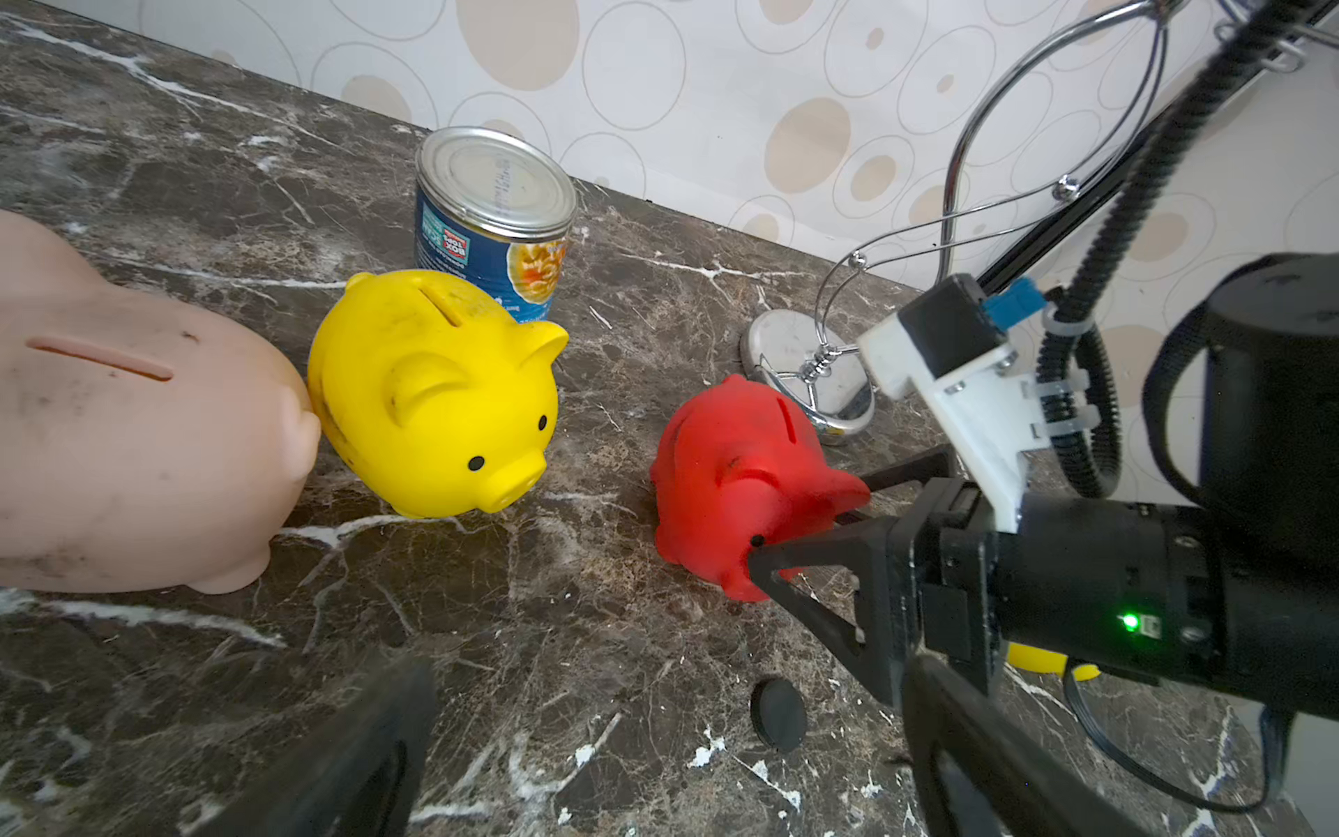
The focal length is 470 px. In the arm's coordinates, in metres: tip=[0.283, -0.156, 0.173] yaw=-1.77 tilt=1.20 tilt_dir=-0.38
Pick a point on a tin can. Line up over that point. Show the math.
Tin can: at (495, 210)
Going straight down, the gripper lands at: (509, 764)
Gap right in the image ≈ -0.070 m
Gap up in the image ≈ 0.207 m
Image right, in the arm's axes = (cos(yaw), sin(yaw)) = (cos(-1.77), sin(-1.77)) = (-0.198, -0.980)
Image up, in the arm's axes = (-sin(yaw), cos(yaw)) = (0.980, -0.198)
Move = gap right × image right + gap up × image up = -0.070 × (-0.198, -0.980) + 0.207 × (0.980, -0.198) = (0.217, 0.028) m
New position = tip + move = (0.283, -0.156) + (0.217, 0.028) = (0.500, -0.128) m
Distance to move = √(0.217² + 0.028²) = 0.219 m
Lined up to begin with (within 0.02 m)? 0.219 ≥ 0.02, so no
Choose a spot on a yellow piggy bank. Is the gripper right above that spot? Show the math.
Yellow piggy bank: at (429, 379)
Going straight down, the gripper lands at: (509, 764)
Gap right in the image ≈ -0.070 m
Gap up in the image ≈ 0.100 m
Image right, in the arm's axes = (cos(yaw), sin(yaw)) = (cos(-1.77), sin(-1.77)) = (-0.198, -0.980)
Image up, in the arm's axes = (-sin(yaw), cos(yaw)) = (0.980, -0.198)
Move = gap right × image right + gap up × image up = -0.070 × (-0.198, -0.980) + 0.100 × (0.980, -0.198) = (0.112, 0.049) m
New position = tip + move = (0.283, -0.156) + (0.112, 0.049) = (0.395, -0.107) m
Distance to move = √(0.112² + 0.049²) = 0.122 m
Lined up (within 0.02 m)? 0.122 ≥ 0.02, so no
